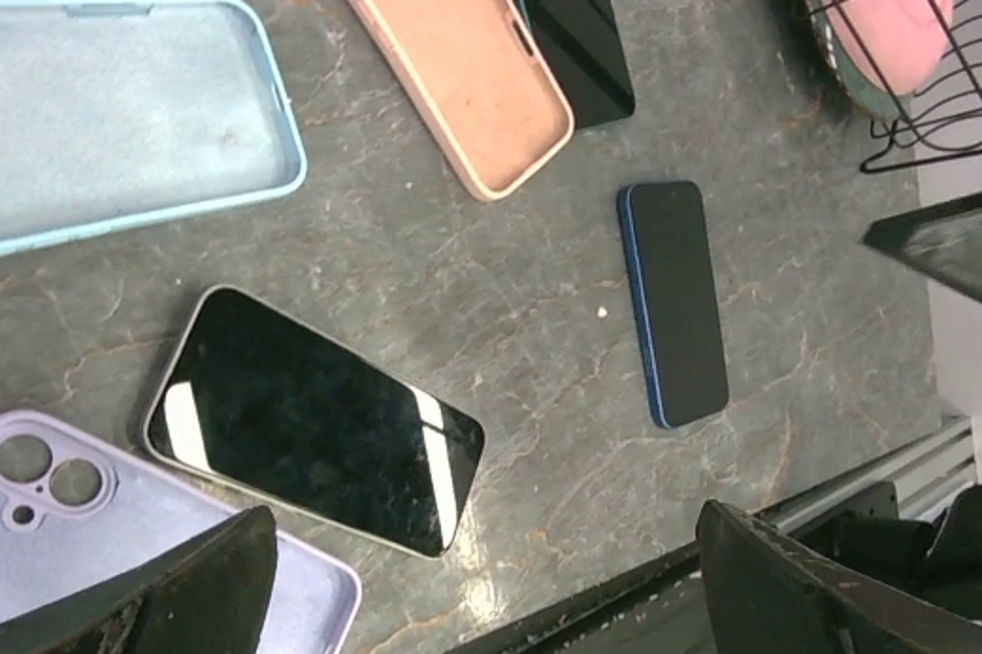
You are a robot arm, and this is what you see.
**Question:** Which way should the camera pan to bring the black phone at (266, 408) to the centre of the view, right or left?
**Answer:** left

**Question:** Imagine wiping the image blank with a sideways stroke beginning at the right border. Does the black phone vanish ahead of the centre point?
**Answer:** no

